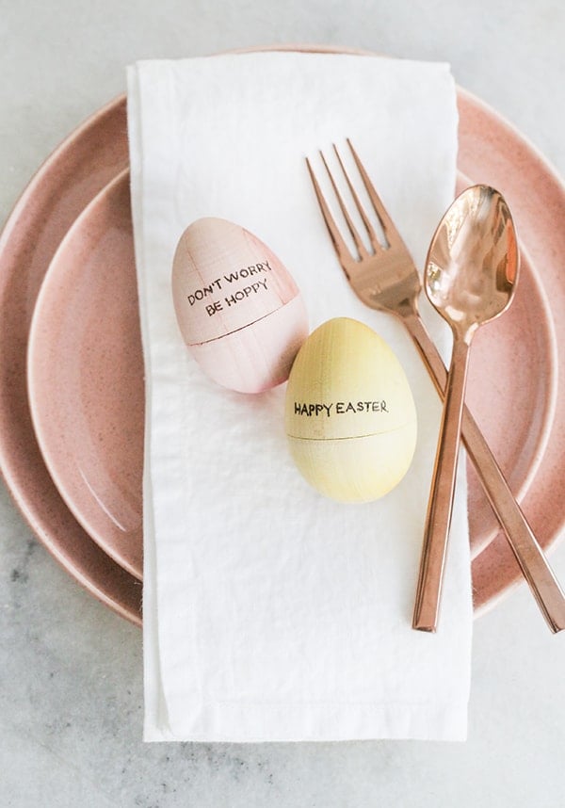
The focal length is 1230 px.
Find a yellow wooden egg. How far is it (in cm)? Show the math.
Location: (349, 413)
Edges: (338, 317), (361, 500)
Apparent size = √((361 - 338)² + (500 - 317)²) = 184 px
Actual size ≈ 6.9 cm
Depth = focal length × actual size / apparent size = 1230 × 6.9 / 184 = 46.1 cm
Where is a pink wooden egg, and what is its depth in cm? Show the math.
Location: (236, 306)
Edges: (199, 219), (270, 385)
Apparent size = √((270 - 199)² + (385 - 219)²) = 181 px
Actual size ≈ 7.0 cm
Depth = focal length × actual size / apparent size = 1230 × 7.0 / 181 = 47.6 cm
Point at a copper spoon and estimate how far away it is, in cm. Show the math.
Location: (465, 306)
Edges: (424, 630), (484, 185)
Apparent size = √((484 - 424)² + (630 - 185)²) = 449 px
Actual size ≈ 18.5 cm
Depth = focal length × actual size / apparent size = 1230 × 18.5 / 449 = 50.7 cm
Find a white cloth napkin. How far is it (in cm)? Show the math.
Location: (222, 458)
Edges: (274, 53), (298, 735)
Apparent size = √((298 - 274)² + (735 - 53)²) = 682 px
Actual size ≈ 27.4 cm
Depth = focal length × actual size / apparent size = 1230 × 27.4 / 682 = 49.4 cm
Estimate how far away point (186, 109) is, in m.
0.516
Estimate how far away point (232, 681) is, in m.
0.484
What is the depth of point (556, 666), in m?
0.538
